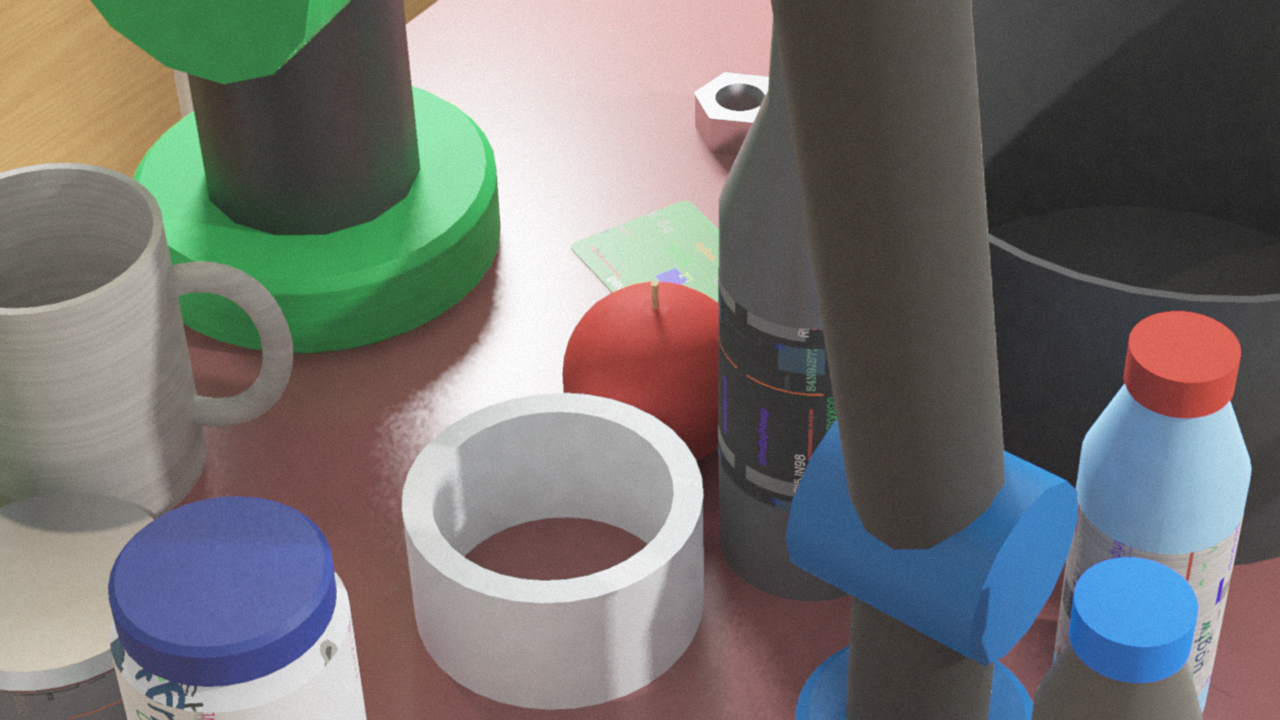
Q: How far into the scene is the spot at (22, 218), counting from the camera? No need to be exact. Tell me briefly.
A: Depth: 802 mm.
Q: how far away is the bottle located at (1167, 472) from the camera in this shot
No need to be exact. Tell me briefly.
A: Its depth is about 656 mm.
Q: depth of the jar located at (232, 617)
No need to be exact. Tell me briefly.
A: Approximately 609 mm.
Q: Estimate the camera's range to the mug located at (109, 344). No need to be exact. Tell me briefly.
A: Estimated at 754 mm.
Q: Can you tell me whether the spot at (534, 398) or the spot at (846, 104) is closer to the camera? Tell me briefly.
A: The spot at (846, 104) is in front.
